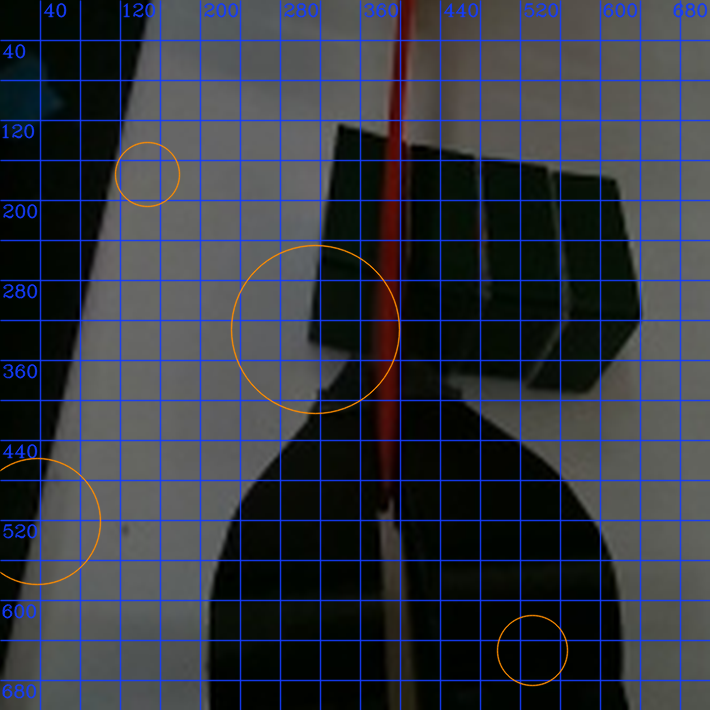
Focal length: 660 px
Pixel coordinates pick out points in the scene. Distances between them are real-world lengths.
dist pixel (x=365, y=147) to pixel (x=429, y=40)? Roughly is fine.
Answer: about 7 centimetres
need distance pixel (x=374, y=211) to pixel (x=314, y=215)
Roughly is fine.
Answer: about 4 centimetres
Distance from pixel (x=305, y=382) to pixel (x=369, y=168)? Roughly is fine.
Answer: about 4 centimetres
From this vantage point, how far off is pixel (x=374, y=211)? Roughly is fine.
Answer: about 15 centimetres
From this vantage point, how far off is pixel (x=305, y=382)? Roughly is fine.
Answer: about 17 centimetres
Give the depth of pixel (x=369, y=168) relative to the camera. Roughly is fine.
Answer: about 16 centimetres
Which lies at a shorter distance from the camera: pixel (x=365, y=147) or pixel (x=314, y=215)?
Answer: pixel (x=365, y=147)
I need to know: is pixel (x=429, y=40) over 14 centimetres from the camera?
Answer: yes
